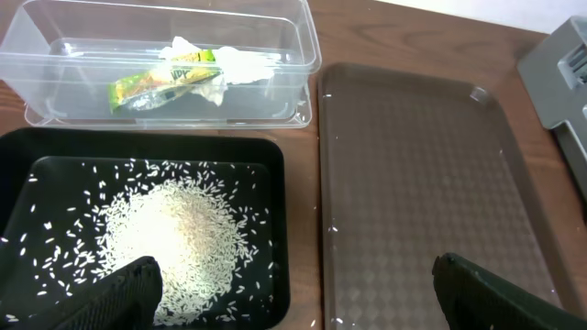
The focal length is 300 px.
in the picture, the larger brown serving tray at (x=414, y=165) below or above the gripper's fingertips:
above
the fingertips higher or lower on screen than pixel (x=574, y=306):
higher
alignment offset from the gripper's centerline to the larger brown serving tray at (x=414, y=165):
0.158 m right, then 0.103 m down
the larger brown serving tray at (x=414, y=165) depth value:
0.399 m
